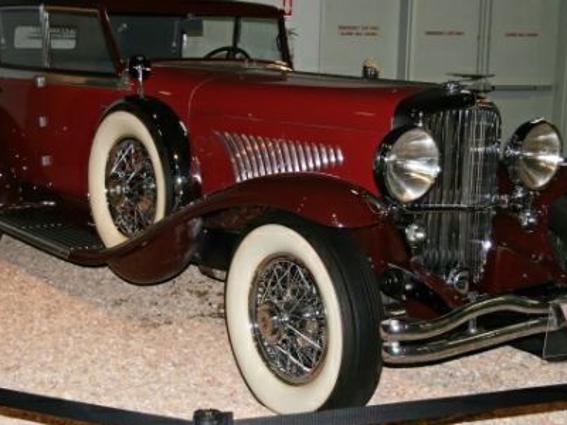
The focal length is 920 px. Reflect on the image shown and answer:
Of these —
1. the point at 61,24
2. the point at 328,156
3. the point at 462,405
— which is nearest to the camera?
the point at 462,405

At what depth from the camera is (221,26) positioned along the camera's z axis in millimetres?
5350

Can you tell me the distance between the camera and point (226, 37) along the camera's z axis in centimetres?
537

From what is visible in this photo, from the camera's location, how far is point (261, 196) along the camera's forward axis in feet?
11.3

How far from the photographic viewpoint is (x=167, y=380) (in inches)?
156

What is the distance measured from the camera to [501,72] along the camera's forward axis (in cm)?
983

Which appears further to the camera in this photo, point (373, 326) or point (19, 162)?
point (19, 162)

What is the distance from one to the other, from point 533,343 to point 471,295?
0.51m

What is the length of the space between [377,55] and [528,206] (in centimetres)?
555

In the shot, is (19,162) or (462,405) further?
(19,162)

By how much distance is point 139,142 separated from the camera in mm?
4386

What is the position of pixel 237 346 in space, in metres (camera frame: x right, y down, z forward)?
(-0.18, 0.53, 3.64)

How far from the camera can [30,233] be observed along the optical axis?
4.80 metres

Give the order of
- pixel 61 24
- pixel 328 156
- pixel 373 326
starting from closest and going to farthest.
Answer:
pixel 373 326 → pixel 328 156 → pixel 61 24

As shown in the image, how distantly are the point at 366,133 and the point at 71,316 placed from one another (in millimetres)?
2030

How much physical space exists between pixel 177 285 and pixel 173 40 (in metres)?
1.45

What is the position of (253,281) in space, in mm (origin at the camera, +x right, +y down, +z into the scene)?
(-119, 269, 3583)

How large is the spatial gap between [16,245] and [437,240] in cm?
355

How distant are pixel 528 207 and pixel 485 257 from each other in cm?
32

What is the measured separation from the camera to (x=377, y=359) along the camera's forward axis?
3203mm

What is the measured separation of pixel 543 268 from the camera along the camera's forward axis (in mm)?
3849

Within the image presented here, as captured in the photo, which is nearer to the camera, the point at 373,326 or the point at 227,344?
the point at 373,326

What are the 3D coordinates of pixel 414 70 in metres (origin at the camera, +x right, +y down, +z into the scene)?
(1.34, -1.45, 9.35)
